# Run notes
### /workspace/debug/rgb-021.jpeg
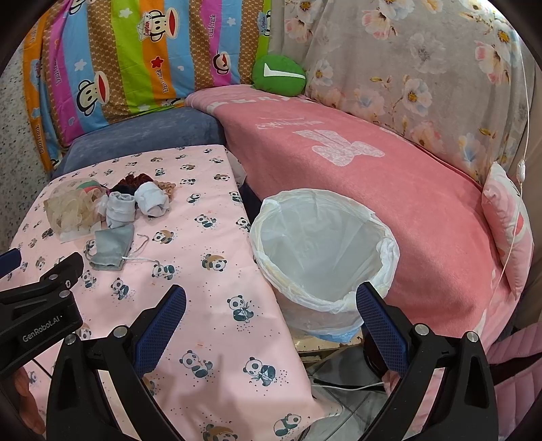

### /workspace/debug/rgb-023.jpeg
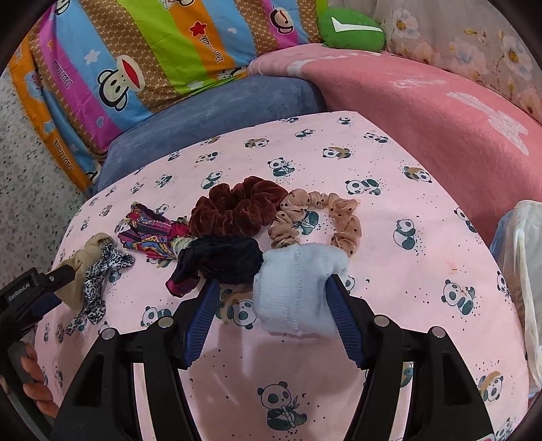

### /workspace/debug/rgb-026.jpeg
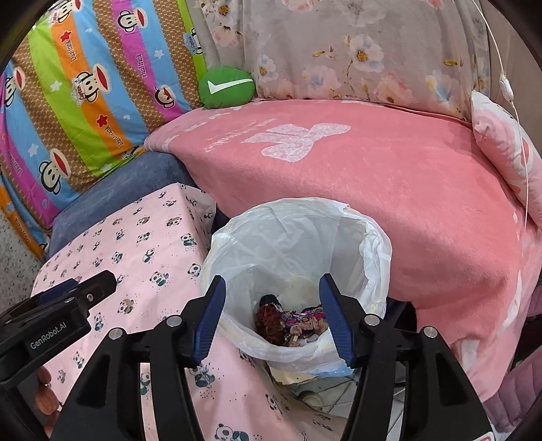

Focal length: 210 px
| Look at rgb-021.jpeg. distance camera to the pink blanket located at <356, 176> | 45.2 cm |
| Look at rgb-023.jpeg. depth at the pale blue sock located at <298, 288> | 12.0 cm |
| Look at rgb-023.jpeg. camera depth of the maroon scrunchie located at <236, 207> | 17.1 cm |
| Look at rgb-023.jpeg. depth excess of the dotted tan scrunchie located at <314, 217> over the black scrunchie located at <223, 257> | 5.7 cm |
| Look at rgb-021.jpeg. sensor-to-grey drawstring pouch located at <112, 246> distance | 26.2 cm |
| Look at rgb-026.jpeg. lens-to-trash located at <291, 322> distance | 34.6 cm |
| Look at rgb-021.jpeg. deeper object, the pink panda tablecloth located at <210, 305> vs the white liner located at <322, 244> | the white liner |
